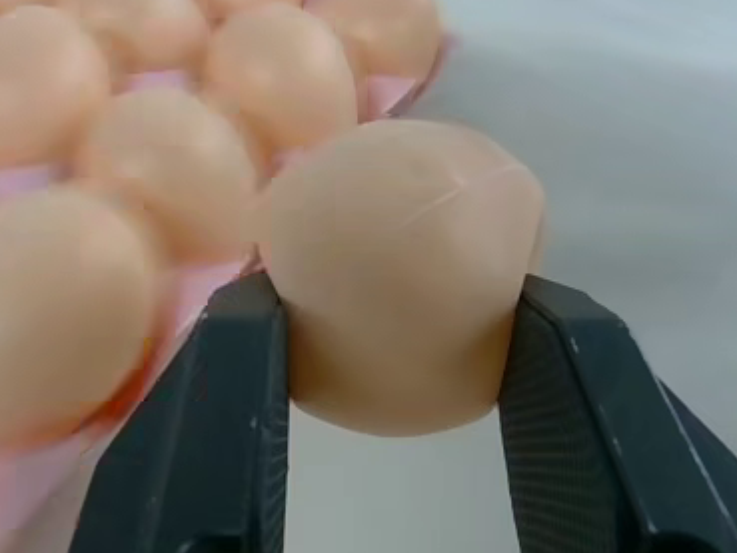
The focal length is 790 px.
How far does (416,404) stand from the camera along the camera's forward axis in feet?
0.287

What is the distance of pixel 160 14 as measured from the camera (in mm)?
189

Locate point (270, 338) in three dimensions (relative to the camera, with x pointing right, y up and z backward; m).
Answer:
(-0.009, -0.006, -0.075)

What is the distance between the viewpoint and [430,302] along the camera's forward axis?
84 millimetres

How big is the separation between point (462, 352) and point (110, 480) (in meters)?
0.039

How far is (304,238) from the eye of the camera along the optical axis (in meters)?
0.086

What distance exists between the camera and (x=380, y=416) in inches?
3.48

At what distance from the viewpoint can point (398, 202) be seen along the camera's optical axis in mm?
85

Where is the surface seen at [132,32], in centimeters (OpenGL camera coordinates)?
(-5.7, 5.9, -18.5)

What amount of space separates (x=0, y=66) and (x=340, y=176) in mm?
109

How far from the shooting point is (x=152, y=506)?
0.198 ft

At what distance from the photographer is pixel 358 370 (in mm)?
86

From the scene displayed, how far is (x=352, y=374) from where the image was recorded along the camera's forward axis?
0.283ft

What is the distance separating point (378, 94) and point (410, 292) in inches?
5.70

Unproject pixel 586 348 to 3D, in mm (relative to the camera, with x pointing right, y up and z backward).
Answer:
(20, -7, -74)

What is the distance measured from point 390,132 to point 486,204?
0.015 meters

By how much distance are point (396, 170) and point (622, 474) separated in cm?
4.0
